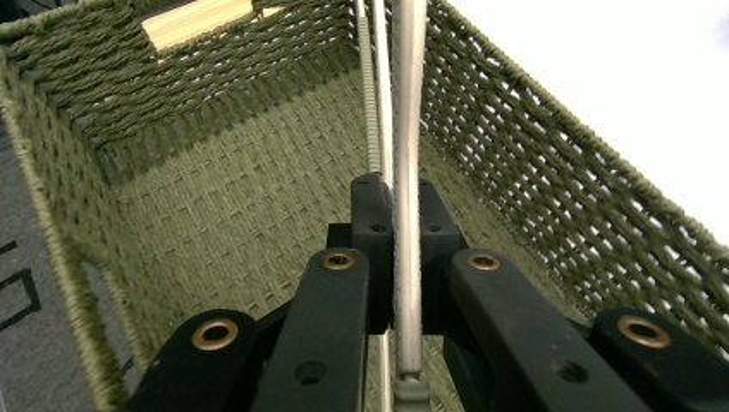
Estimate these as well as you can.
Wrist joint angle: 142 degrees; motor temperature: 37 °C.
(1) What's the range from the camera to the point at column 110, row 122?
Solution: approx. 11.5 inches
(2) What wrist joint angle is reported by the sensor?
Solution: The reported wrist joint angle is 142 degrees.
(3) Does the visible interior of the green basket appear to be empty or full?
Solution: It appears empty.
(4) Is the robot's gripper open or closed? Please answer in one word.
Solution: Closed
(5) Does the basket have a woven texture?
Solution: Yes, it does.
